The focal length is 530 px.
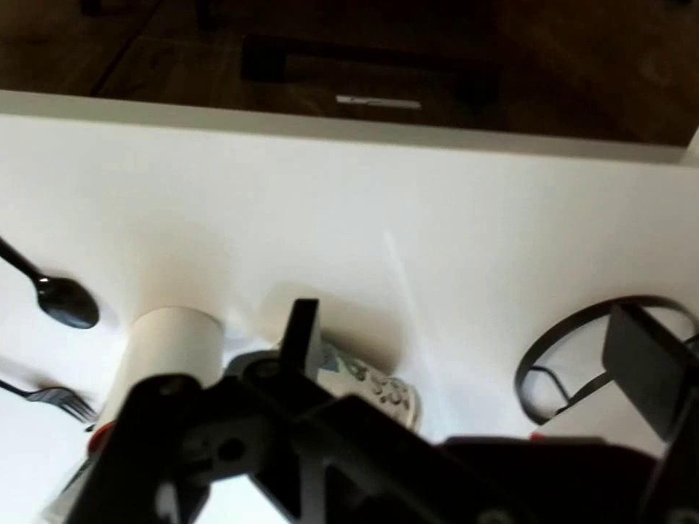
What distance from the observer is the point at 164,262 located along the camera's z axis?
0.393m

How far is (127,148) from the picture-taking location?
336mm

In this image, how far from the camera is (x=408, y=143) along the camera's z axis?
36.2cm

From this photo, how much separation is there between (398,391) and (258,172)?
0.221 metres

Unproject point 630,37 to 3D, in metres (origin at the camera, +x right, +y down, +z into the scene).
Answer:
(0.266, -0.213, 0.502)

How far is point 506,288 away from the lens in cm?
45.4

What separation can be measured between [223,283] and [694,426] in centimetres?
35.8

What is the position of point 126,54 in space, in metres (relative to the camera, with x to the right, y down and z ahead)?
(-0.184, -0.171, 0.446)

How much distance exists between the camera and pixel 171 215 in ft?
1.212

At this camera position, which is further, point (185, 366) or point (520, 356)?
point (520, 356)

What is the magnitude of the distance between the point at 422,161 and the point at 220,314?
20.2cm

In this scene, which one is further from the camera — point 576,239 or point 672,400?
point 576,239

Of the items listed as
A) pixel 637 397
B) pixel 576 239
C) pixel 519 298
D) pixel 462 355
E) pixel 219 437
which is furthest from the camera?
pixel 462 355

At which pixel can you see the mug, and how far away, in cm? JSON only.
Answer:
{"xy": [174, 343], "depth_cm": 39.0}

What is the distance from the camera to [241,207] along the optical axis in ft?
1.220

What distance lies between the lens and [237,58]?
0.474m

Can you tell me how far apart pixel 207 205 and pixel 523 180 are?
0.740 ft

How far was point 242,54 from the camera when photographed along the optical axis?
16.83 inches
